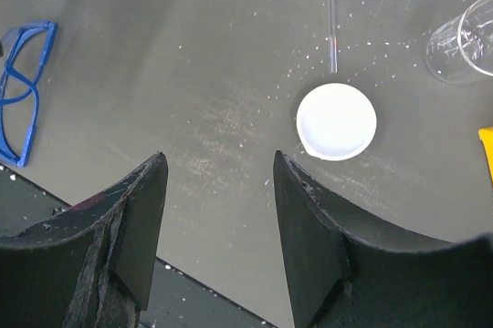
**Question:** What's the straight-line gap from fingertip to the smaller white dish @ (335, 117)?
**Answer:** Around 18.9 centimetres to the smaller white dish @ (335, 117).

